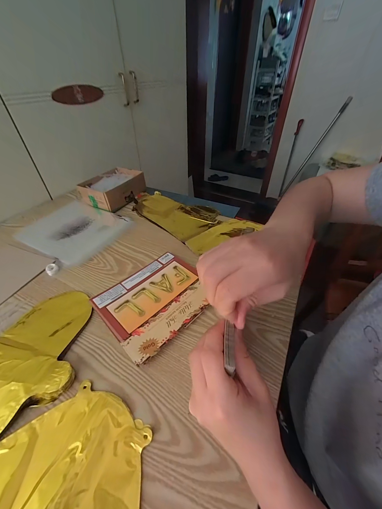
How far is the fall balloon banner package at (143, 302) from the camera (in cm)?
39.6
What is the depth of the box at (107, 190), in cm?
68.1
